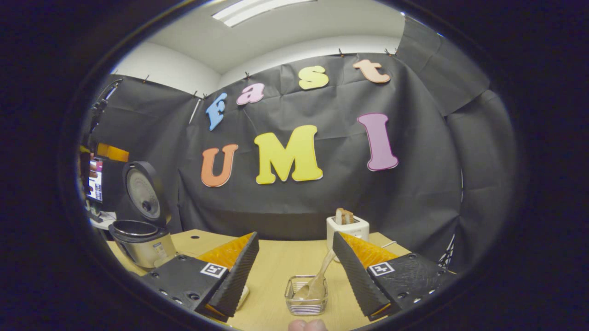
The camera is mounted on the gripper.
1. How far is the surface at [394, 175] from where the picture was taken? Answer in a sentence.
The surface at [394, 175] lies at roughly 58.9 cm from the camera.
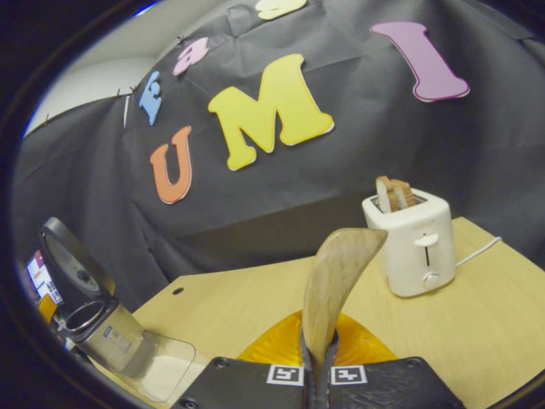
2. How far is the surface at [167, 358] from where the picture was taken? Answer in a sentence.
The surface at [167, 358] lies at roughly 31.1 cm from the camera.
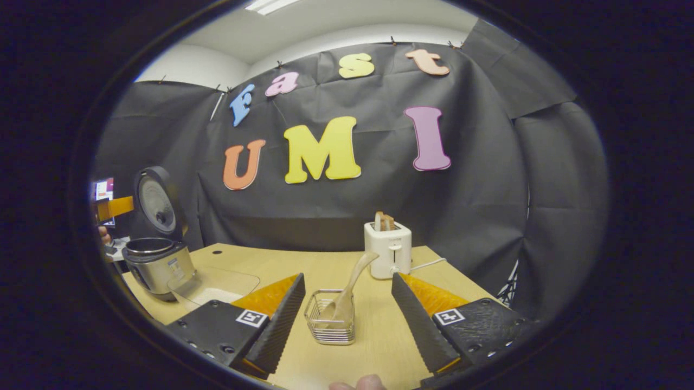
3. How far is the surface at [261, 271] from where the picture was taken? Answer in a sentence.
The surface at [261, 271] lies at roughly 59.1 cm from the camera.
